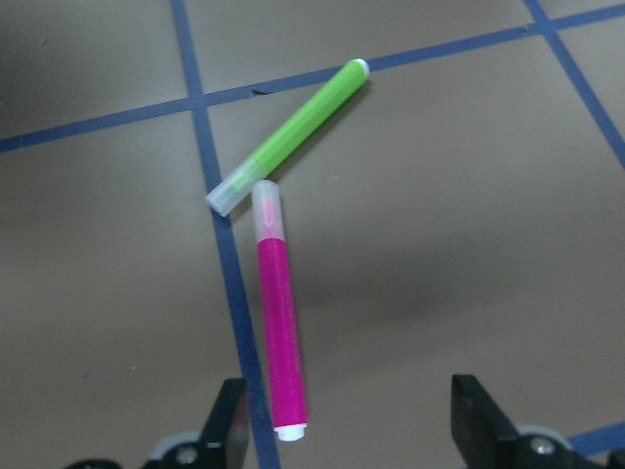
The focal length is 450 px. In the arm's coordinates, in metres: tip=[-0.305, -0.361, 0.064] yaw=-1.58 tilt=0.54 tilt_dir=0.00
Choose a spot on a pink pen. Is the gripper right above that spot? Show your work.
Pink pen: pixel (289, 415)
Spot straight below the gripper: (341, 410)
Offset right in the image ≈ -0.024 m
Offset up in the image ≈ -0.002 m
Image right, in the arm's axes = (cos(yaw), sin(yaw)) = (cos(-1.58), sin(-1.58)) = (-0.009, -1.000)
Image up, in the arm's axes = (-sin(yaw), cos(yaw)) = (1.000, -0.009)
Move = offset right × image right + offset up × image up = -0.024 × (-0.009, -1.000) + (-0.002) × (1.000, -0.009) = (-0.002, 0.024) m
Goal = tip + move = (-0.305, -0.361) + (-0.002, 0.024) = (-0.307, -0.337) m
Distance to move = √((-0.002)² + 0.024²) = 0.024 m
Lined up (within 0.02 m)? 0.024 ≥ 0.02, so no
